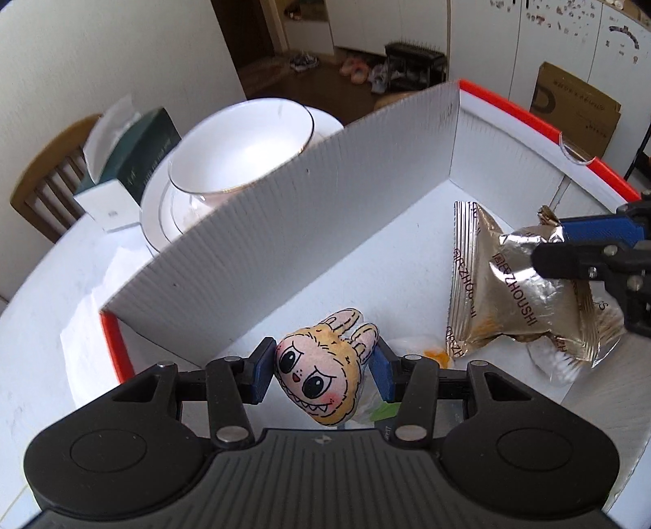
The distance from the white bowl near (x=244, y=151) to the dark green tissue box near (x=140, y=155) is one hundred fifty-five millimetres.
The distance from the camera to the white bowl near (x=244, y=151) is two hundred thirty-seven millimetres.
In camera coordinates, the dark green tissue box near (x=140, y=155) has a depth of two hundred eighty-seven millimetres.
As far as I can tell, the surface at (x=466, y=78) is one thousand three hundred sixty-five millimetres from the camera.
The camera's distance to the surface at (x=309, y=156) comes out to one hundred fifty-four millimetres.
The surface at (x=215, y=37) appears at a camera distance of seven hundred ninety-three millimetres.
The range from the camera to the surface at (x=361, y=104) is one thousand six hundred ninety-two millimetres.
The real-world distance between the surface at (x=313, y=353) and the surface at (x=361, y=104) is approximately one thousand nine hundred thirteen millimetres.
